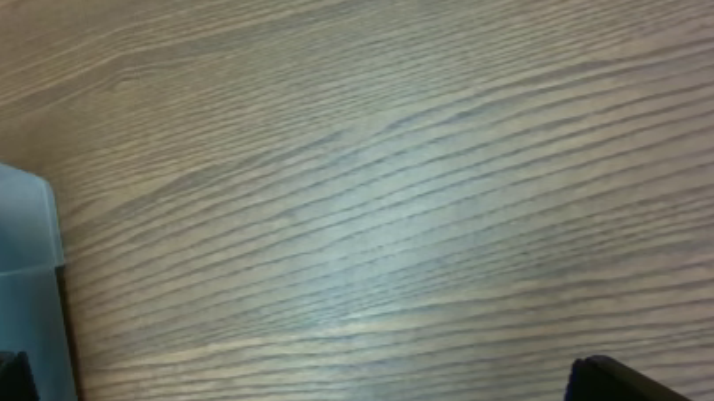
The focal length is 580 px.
Query: Now find how far the surface at 357,274 is from the surface at 168,248. (in millimeters) Answer in JSON.
Result: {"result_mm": 135}
Query: Give the depth of the surface at 409,66 relative to the camera. (in millimeters) Answer in JSON.
Result: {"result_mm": 382}
Query: Tell me the distance from the viewpoint to the surface at 154,292. (in millimeters) Answer in JSON.
Result: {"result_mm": 395}
Query: Find the depth of the surface at 18,13. (in millimeters) Answer in JSON.
Result: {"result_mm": 431}
